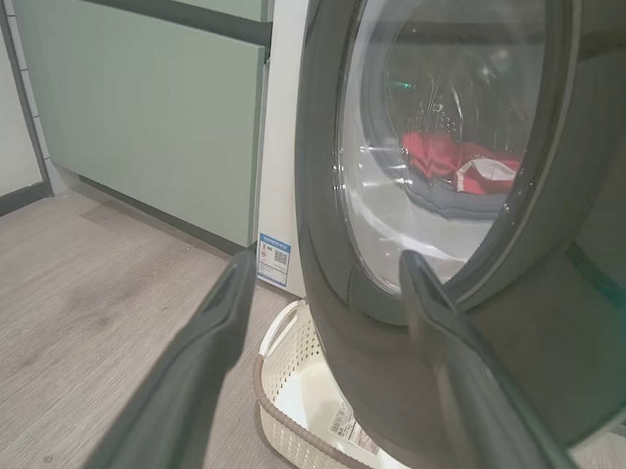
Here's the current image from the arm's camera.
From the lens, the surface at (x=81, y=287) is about 762 millimeters away.
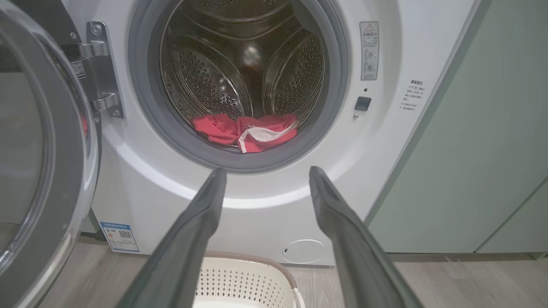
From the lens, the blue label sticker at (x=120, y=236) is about 515 millimeters away.
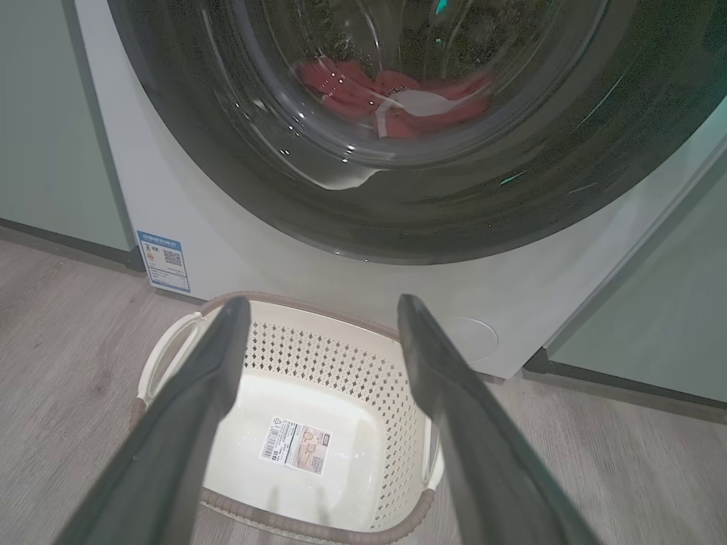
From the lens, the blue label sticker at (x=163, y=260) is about 567 millimeters away.
